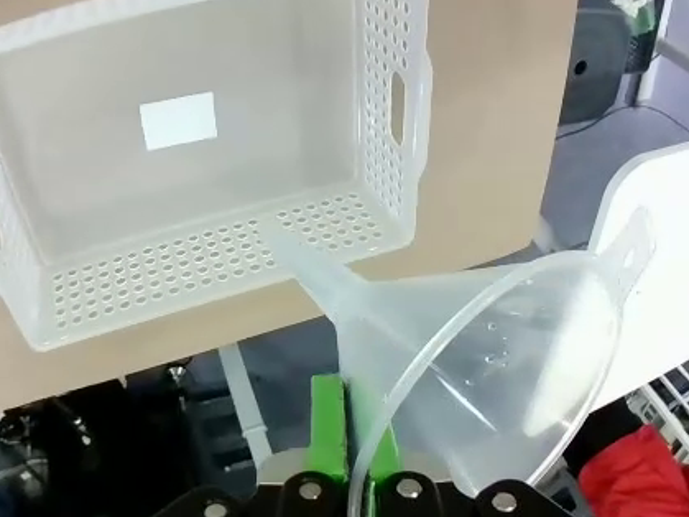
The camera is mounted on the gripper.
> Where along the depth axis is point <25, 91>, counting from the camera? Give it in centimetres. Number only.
33.0
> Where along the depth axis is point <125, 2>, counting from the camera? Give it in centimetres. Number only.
28.1
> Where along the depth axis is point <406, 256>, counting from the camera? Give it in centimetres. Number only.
56.3
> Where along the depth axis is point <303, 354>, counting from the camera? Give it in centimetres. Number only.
193.0
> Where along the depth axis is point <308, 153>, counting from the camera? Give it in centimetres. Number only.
44.8
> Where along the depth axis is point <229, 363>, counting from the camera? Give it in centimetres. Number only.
162.3
